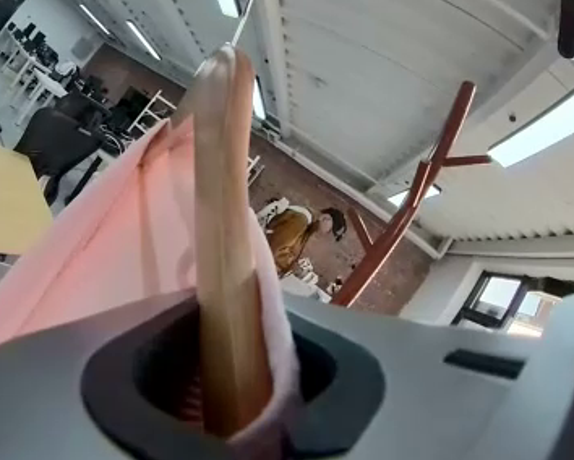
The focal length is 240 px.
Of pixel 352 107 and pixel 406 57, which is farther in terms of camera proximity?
pixel 352 107

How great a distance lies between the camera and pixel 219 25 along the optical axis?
98.07 inches

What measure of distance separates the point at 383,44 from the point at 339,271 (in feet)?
12.62

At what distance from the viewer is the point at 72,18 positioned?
2637 millimetres

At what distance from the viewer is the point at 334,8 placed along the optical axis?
1535 mm

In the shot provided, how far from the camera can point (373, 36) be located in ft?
5.37

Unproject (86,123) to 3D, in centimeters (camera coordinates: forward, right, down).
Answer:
(90.3, -102.0, -51.1)

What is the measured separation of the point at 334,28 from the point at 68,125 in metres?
2.25

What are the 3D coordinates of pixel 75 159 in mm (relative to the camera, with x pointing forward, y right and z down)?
(1066, -1246, -366)

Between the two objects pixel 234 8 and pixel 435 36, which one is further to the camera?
pixel 234 8

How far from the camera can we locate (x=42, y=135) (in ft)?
2.50

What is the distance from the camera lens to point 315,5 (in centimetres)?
158.4

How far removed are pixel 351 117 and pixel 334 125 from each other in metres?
0.51

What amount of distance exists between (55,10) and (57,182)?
5473mm

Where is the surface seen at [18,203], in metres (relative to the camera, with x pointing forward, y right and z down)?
(0.555, -0.944, -0.034)

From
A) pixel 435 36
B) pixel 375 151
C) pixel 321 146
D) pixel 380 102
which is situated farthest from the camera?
pixel 321 146

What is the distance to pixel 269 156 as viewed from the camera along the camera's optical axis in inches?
186.00

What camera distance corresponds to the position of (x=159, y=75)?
13.968 ft

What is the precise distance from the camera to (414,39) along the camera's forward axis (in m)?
1.46

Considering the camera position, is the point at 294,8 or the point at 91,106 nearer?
the point at 91,106

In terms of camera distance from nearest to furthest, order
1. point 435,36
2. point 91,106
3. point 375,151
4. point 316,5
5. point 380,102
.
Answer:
1. point 91,106
2. point 435,36
3. point 316,5
4. point 380,102
5. point 375,151

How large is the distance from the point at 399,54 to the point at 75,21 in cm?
633.2

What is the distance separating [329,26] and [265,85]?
2.02 meters
